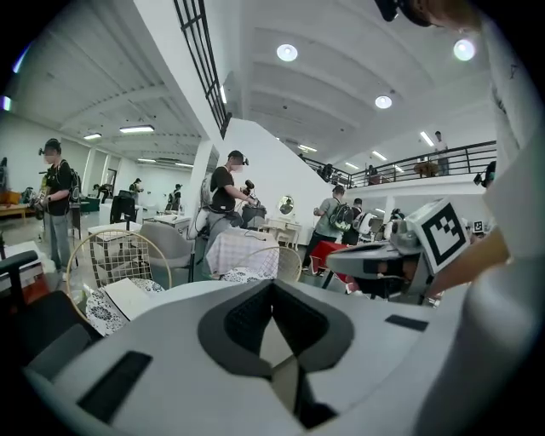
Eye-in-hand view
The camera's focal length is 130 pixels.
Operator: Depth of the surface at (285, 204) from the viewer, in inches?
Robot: Estimated at 148.1 in.
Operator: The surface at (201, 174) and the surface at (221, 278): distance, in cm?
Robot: About 256.7 cm apart.
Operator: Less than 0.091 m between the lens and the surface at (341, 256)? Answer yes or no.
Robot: No
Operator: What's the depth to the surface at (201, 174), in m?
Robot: It's about 2.587 m away.
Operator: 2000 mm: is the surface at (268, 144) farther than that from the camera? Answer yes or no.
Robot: Yes
